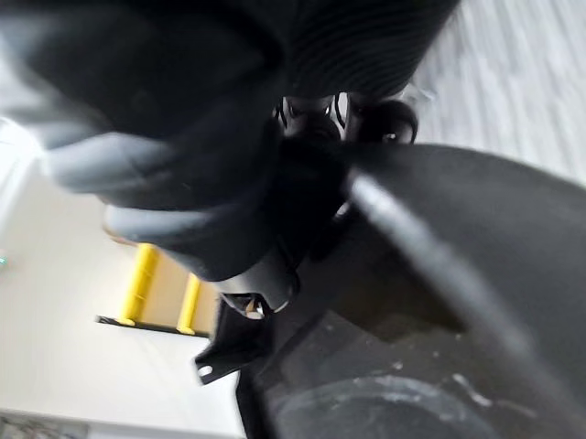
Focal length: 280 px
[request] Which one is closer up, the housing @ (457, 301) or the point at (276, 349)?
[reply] housing @ (457, 301)
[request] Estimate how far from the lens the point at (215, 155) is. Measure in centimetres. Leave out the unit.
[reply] 6
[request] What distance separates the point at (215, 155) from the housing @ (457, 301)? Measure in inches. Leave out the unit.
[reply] 2
